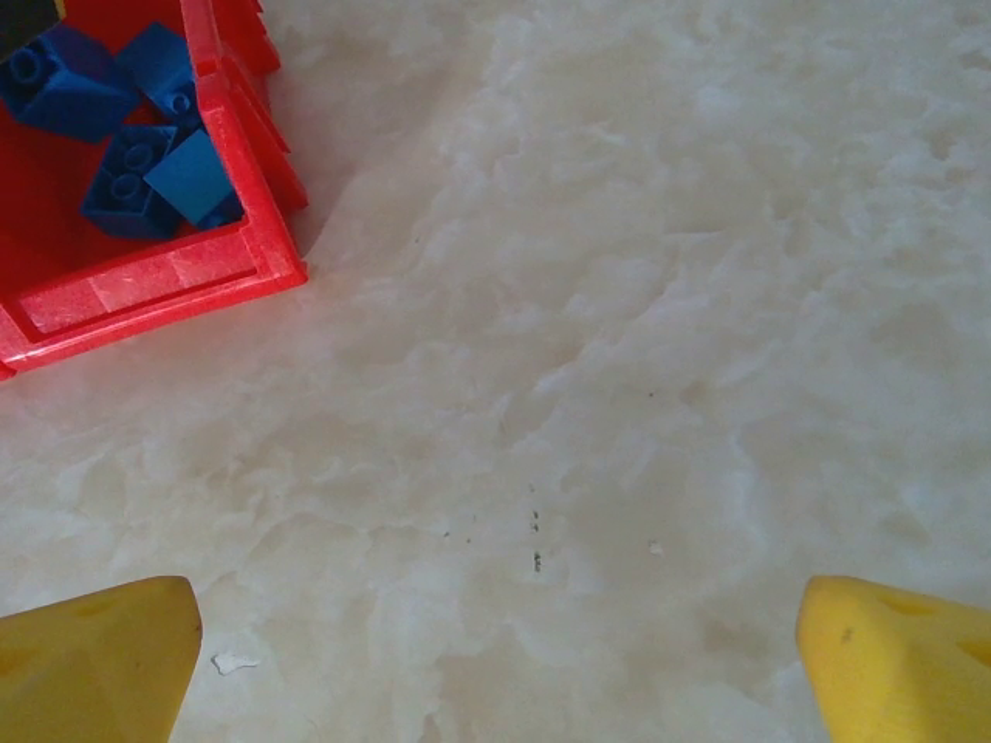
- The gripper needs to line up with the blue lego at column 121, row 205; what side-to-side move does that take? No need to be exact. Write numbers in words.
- sixteen centimetres left
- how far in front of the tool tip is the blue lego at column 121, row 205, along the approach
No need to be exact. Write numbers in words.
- twenty centimetres
